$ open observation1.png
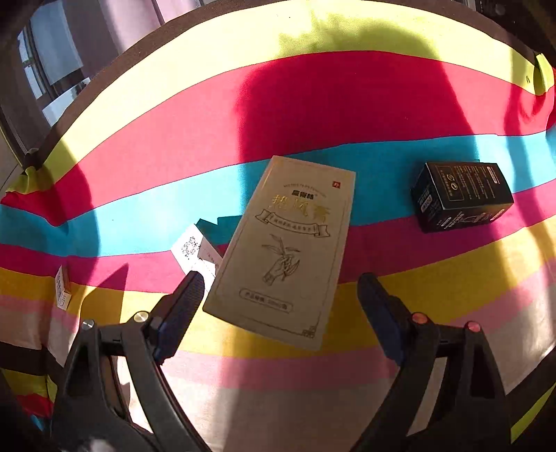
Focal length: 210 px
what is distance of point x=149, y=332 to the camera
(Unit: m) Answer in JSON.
{"answer_m": 0.061}
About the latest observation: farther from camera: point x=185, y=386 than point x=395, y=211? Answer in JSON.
{"answer": false}
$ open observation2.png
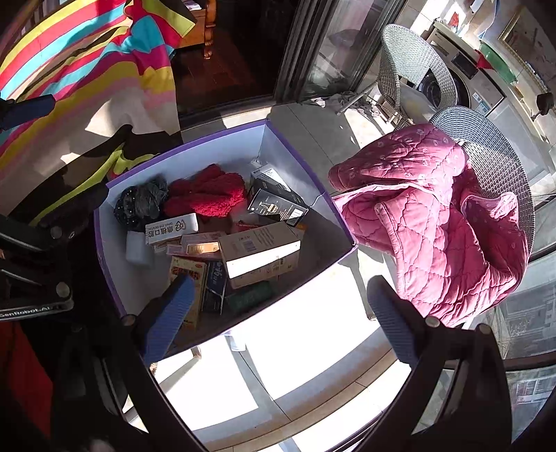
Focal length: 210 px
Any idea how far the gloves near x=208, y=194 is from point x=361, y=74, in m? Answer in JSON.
{"answer_m": 1.432}
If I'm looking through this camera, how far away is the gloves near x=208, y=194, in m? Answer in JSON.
{"answer_m": 0.317}
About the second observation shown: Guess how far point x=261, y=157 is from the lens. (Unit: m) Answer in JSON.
{"answer_m": 0.385}
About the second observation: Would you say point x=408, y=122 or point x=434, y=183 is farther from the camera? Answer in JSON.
{"answer": "point x=408, y=122"}
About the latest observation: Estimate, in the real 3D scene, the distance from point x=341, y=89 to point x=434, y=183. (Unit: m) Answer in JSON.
{"answer_m": 1.163}
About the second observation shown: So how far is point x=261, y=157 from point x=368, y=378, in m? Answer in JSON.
{"answer_m": 0.840}
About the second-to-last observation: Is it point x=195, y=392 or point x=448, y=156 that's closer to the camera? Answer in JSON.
{"answer": "point x=195, y=392"}
